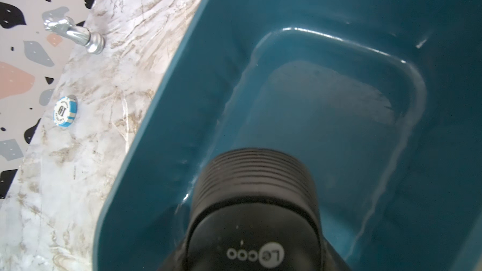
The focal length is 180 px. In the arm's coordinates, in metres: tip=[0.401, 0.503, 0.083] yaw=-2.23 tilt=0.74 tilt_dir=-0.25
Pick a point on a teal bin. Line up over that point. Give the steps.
Teal bin: pixel (360, 75)
Spot straight below the gripper: (276, 222)
Gap right in the picture: about 0.067 m
Gap up in the picture: about 0.101 m
Picture right, in the arm's axes = (cos(yaw), sin(yaw)) = (cos(-2.23), sin(-2.23)) = (-0.612, -0.790)
Picture up, in the arm's axes = (-sin(yaw), cos(yaw)) = (0.790, -0.612)
Move = gap right * picture right + gap up * picture up = 0.067 * (-0.612, -0.790) + 0.101 * (0.790, -0.612) = (0.039, -0.115) m
Target = tip + move = (0.401, 0.503) + (0.039, -0.115) = (0.440, 0.388) m
Distance to move = sqrt(0.039^2 + (-0.115)^2) = 0.121 m
Lined up already (within 0.02 m)? 0.121 >= 0.02, so no
